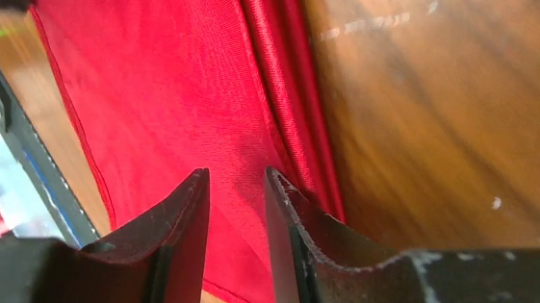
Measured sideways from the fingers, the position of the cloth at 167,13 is 3.0 cm to the left.
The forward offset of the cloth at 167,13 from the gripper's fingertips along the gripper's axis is 5.9 cm.
